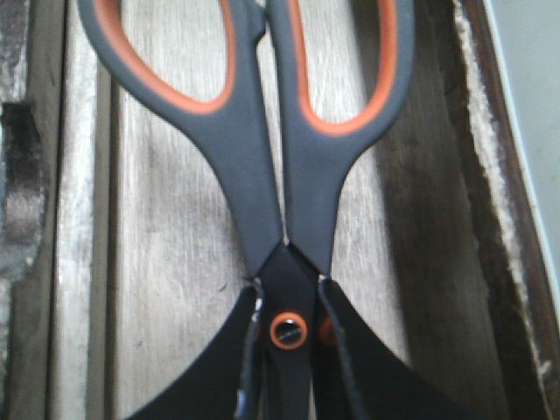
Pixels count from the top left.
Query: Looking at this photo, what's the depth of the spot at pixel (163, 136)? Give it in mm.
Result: 178
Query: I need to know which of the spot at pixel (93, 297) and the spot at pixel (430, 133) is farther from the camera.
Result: spot at pixel (430, 133)
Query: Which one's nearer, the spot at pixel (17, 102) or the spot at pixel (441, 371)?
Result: spot at pixel (17, 102)
